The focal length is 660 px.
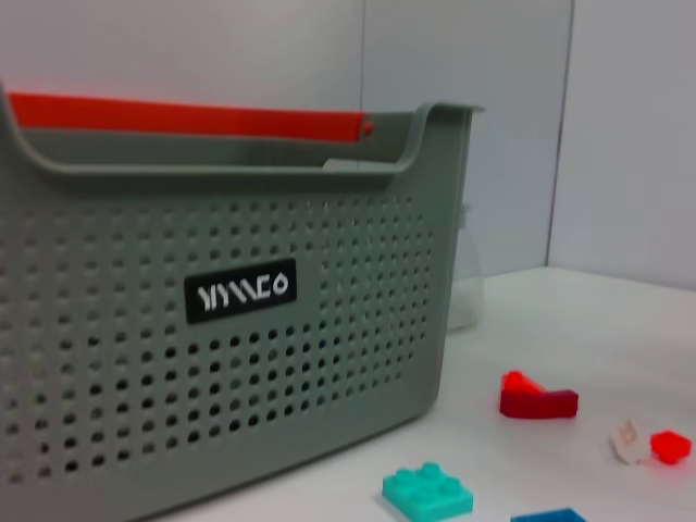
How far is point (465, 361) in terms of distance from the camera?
53.7cm

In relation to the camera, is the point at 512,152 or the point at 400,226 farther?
the point at 512,152

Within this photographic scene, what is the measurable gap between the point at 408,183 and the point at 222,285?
0.123m

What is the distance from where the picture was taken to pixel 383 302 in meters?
0.360

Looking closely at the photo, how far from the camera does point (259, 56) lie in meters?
0.584

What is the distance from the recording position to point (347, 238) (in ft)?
1.096

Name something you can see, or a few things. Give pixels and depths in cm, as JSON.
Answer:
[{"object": "teal block", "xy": [426, 491], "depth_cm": 31.4}]

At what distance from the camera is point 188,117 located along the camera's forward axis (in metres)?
0.533

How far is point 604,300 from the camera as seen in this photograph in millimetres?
770

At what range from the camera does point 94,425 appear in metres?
0.267

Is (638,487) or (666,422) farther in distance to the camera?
(666,422)

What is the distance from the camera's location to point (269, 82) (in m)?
0.595

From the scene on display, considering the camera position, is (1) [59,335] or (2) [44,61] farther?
(2) [44,61]

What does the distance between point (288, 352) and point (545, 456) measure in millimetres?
165

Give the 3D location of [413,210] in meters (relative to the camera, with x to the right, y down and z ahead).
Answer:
(0.040, -0.031, 0.365)

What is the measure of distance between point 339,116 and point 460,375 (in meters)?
0.219

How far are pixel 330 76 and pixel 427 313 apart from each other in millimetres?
331

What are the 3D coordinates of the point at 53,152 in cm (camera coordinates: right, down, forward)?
(-20.4, -8.0, 47.4)
